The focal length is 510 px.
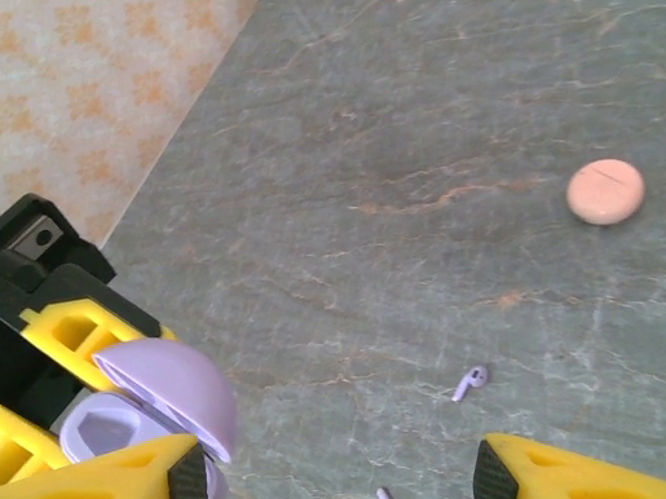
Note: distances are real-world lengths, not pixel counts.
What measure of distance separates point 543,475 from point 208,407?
0.081 meters

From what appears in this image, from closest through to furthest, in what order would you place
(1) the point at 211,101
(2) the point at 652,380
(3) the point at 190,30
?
(2) the point at 652,380, (1) the point at 211,101, (3) the point at 190,30

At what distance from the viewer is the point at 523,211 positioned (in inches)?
15.97

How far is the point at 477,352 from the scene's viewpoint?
14.79 inches

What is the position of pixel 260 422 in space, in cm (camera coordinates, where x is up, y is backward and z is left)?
(-15.5, -44.9, 6.5)

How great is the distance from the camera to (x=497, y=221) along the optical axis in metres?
0.414

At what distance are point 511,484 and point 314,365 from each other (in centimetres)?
37.9

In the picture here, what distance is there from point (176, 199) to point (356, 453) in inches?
16.31

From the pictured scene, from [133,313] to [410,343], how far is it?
28.6 cm

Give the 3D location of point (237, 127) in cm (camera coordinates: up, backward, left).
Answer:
(15.7, -65.8, 12.4)

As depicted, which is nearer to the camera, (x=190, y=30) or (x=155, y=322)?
(x=155, y=322)

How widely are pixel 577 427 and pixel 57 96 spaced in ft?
2.354

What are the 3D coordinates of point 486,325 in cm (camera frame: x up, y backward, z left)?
(-5.8, -38.1, -11.7)

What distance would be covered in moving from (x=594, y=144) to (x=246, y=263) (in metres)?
0.347

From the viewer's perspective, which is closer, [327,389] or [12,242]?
[12,242]

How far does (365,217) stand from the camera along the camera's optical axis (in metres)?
0.486

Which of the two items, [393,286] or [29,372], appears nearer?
[29,372]

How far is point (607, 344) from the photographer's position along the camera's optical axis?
33.3 centimetres

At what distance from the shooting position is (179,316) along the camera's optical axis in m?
0.564

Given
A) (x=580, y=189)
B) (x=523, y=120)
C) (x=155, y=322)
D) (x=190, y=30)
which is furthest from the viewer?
(x=190, y=30)

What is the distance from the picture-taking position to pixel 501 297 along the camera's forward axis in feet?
1.261

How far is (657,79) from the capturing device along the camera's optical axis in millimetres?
395

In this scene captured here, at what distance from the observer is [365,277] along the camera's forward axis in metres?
0.457
